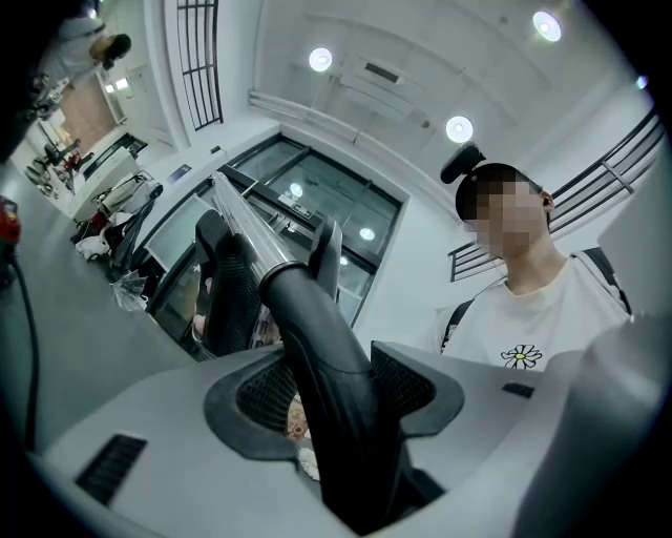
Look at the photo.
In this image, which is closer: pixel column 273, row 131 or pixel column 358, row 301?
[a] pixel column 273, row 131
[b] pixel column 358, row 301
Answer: [b] pixel column 358, row 301
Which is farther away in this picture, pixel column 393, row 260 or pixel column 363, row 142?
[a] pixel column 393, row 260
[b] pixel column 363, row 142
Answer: [b] pixel column 363, row 142
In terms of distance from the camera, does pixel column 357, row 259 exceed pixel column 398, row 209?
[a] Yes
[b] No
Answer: [b] No
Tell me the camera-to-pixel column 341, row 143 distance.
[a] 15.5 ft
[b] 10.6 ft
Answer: [b] 10.6 ft
